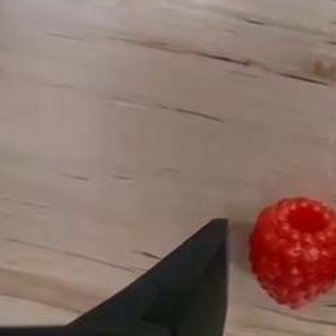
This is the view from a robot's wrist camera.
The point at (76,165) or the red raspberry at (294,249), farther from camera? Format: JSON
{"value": "point at (76,165)"}

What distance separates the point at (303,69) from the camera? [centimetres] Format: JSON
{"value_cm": 9.5}

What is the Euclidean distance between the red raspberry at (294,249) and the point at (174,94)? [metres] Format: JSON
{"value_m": 0.046}

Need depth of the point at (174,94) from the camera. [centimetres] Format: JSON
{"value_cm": 10.5}

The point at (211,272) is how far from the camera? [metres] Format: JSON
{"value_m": 0.080}

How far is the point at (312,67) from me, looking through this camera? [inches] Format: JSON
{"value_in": 3.7}

